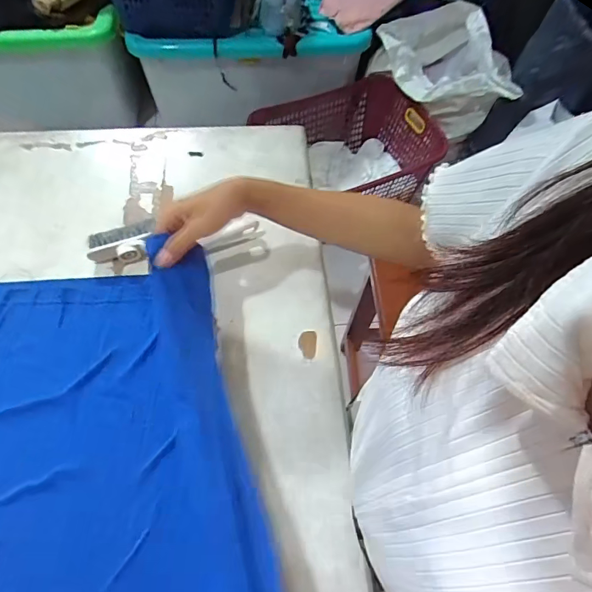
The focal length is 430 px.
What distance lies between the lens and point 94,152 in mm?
649

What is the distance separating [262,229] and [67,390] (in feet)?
1.003

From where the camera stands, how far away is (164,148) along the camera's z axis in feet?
2.161

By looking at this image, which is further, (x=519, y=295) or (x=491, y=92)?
(x=491, y=92)

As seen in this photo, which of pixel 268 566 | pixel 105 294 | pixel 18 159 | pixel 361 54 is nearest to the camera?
pixel 268 566

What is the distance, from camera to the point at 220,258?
0.566 m

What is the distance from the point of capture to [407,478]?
0.259 m

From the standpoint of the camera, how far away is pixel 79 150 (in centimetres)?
65.1

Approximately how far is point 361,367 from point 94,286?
2.815ft

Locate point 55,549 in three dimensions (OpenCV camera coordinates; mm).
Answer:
(-236, 248, 417)

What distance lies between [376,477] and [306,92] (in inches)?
56.77

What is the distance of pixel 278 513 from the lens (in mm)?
433

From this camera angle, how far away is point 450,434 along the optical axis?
9.16 inches

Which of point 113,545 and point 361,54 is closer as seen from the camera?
point 113,545

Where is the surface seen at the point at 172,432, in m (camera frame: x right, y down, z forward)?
(-0.129, 0.142, 0.445)

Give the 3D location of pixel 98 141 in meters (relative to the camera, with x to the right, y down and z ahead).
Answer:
(-0.300, -0.233, 0.661)

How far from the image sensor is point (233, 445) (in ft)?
1.468

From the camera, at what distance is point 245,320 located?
522 mm

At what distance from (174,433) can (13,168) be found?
1.520 feet

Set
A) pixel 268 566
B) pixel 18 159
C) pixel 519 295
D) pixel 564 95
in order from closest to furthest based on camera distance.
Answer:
1. pixel 519 295
2. pixel 268 566
3. pixel 18 159
4. pixel 564 95

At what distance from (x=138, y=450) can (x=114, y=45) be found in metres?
1.361

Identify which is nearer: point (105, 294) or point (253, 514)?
point (253, 514)

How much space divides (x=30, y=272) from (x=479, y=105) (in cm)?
141.6
